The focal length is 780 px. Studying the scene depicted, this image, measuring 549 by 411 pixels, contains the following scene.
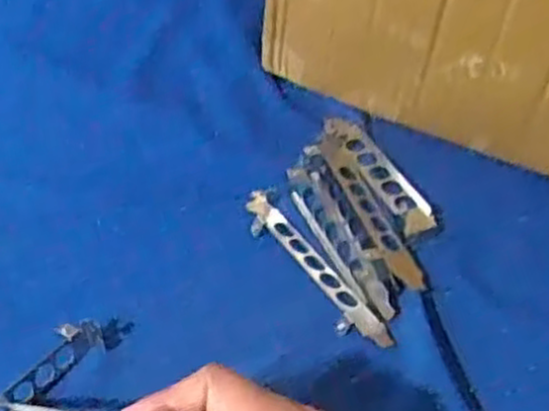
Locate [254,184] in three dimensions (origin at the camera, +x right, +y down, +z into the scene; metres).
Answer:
(-0.015, -0.013, 0.506)

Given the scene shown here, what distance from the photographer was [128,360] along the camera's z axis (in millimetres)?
417

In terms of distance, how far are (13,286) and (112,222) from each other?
0.245ft

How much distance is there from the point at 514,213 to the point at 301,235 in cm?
12.8

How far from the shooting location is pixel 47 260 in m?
0.458

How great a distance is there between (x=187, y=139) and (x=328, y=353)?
0.183 metres

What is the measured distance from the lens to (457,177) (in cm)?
51.3

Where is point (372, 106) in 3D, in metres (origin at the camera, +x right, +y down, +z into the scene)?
(0.060, -0.063, 0.542)

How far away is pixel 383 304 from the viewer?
443 millimetres

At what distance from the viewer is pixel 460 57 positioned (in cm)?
48.5

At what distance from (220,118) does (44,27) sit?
192mm

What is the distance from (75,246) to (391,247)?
0.615 ft

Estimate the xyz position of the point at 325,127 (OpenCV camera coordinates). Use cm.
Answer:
(3.1, -5.0, 54.3)

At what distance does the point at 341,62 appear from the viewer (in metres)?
0.532

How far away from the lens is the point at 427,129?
532 mm

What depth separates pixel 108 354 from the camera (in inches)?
16.31

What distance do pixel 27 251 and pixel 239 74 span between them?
0.677ft

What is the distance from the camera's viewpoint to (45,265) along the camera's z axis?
45.6cm
